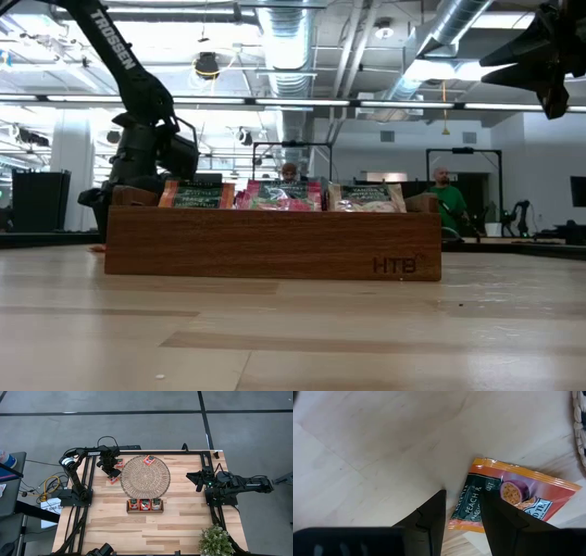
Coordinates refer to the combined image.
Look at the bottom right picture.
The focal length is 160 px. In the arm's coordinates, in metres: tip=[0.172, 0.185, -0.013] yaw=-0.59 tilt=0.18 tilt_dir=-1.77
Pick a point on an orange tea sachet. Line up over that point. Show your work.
Orange tea sachet: at (521, 490)
Going straight down, the gripper lands at: (463, 497)
Offset right in the image ≈ 0.040 m
Offset up in the image ≈ 0.005 m
Image right, in the arm's axes = (cos(yaw), sin(yaw)) = (cos(-0.59), sin(-0.59)) = (0.831, -0.556)
Image up, in the arm's axes = (-sin(yaw), cos(yaw)) = (0.556, 0.831)
Move = offset right · image right + offset up · image up = 0.040 · (0.831, -0.556) + 0.005 · (0.556, 0.831) = (0.036, -0.018) m
Goal = tip + move = (0.172, 0.185) + (0.036, -0.018) = (0.208, 0.167) m
Length of the move = √(0.036² + (-0.018)²) = 0.040 m
Lined up to begin with (within 0.02 m)? 0.040 ≥ 0.02, so no
